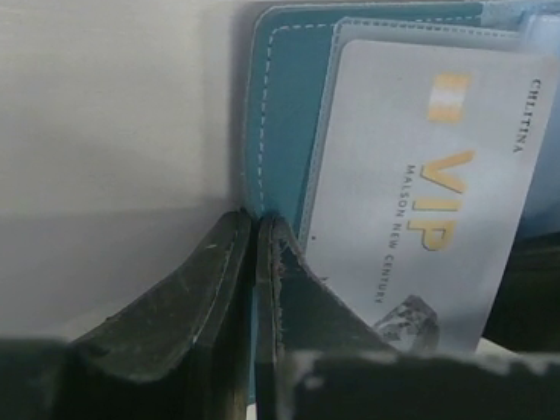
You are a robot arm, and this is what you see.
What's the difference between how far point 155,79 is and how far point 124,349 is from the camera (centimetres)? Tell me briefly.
Something like 5.2 centimeters.
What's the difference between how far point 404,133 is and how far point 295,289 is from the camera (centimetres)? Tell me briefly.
Something like 5.2 centimeters.
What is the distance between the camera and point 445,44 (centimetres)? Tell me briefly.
14.6 centimeters from the camera.
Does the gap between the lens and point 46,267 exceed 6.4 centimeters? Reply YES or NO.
YES
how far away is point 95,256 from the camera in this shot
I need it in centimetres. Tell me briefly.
About 13.8 centimeters.
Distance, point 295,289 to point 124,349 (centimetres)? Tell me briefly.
Straight line: 3.1 centimeters.
